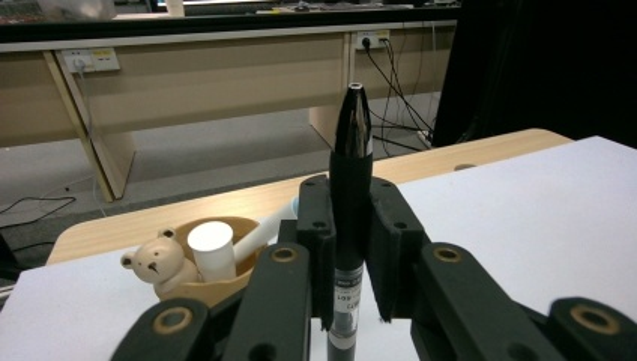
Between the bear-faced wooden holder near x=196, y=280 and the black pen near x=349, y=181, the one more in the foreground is the black pen.
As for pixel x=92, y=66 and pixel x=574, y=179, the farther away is pixel x=92, y=66.
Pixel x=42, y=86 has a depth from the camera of 123.5 centimeters.
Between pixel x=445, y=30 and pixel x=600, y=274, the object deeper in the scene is pixel x=445, y=30.
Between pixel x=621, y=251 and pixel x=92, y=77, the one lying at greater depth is pixel x=92, y=77.
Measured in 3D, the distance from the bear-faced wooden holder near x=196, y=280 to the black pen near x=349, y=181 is 15.1 centimeters.
